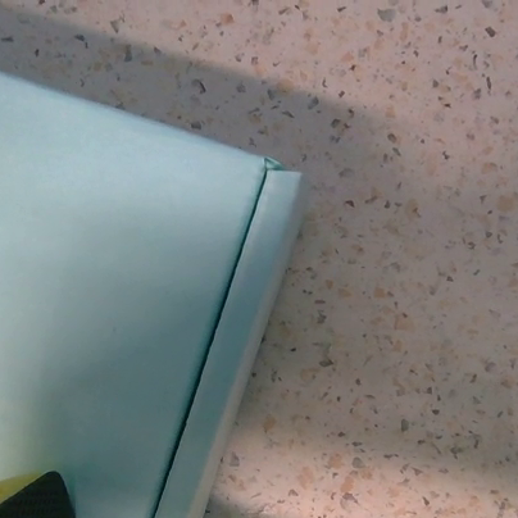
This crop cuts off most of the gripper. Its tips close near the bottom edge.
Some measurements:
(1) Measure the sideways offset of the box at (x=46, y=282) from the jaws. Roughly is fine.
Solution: Something like 5cm left.
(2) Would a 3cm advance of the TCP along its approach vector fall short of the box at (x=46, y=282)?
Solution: no
